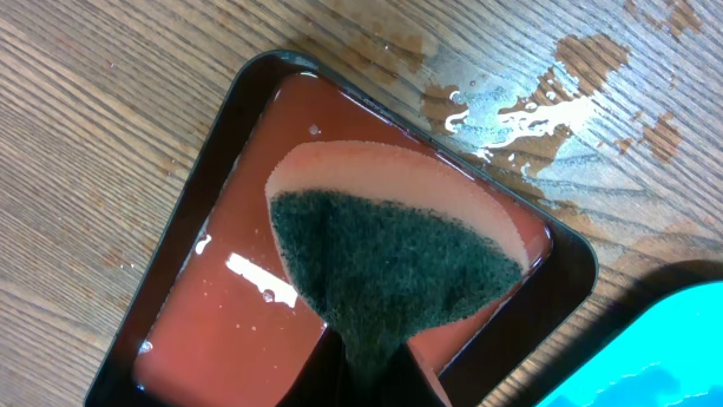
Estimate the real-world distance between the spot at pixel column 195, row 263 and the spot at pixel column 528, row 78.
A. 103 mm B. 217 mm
B
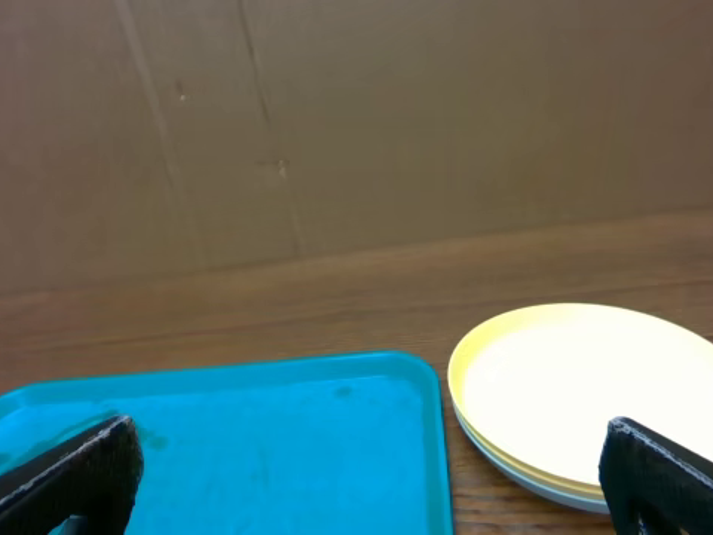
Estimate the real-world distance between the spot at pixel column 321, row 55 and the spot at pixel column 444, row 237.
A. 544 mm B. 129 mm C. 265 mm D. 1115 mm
C
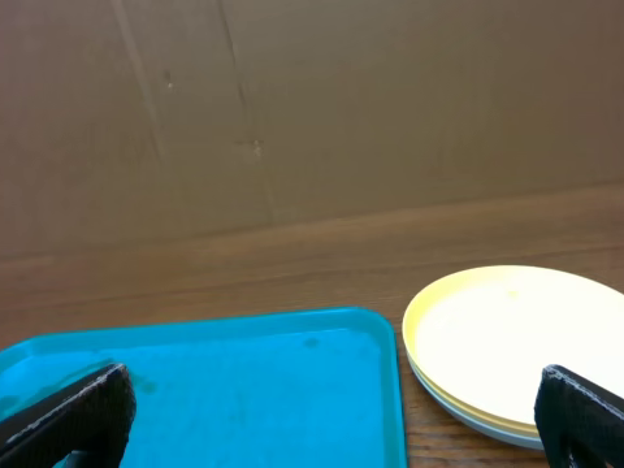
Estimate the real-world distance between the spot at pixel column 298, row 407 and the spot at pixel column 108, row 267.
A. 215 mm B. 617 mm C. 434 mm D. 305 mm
C
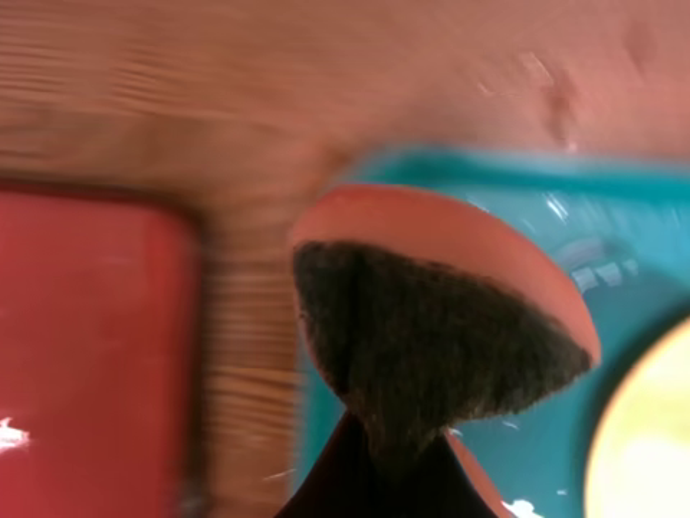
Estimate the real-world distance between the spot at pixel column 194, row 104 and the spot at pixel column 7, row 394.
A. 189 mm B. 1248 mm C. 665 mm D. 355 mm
A
